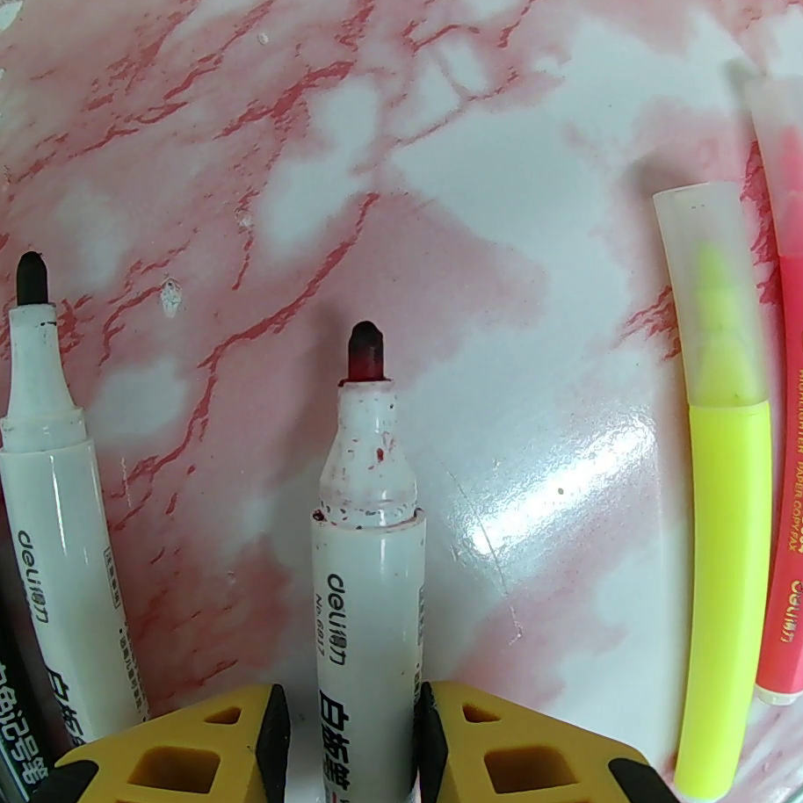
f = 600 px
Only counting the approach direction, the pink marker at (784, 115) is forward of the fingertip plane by 0.032m.
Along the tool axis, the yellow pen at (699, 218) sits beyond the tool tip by 0.018m.
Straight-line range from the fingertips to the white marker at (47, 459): 0.057m.
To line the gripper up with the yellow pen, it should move 0.060m to the right and 0.075m up.
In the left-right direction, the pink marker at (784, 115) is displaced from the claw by 0.093m to the right.
